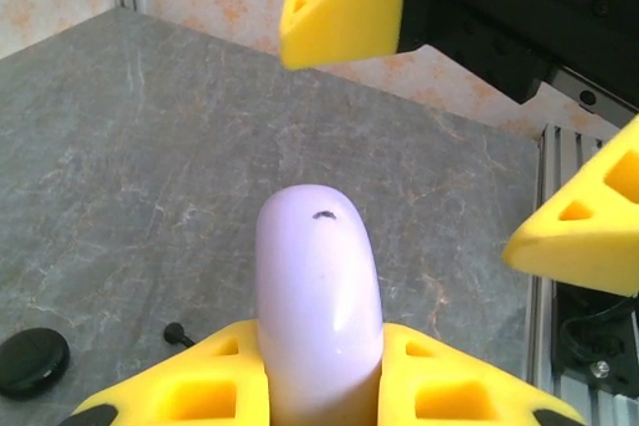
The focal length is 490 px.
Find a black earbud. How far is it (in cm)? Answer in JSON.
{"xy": [181, 335], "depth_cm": 37.3}
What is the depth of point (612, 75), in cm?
15.4
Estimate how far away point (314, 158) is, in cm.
57.6
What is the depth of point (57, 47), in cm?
68.8
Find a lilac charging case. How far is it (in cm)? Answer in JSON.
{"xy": [317, 296], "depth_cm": 7.1}
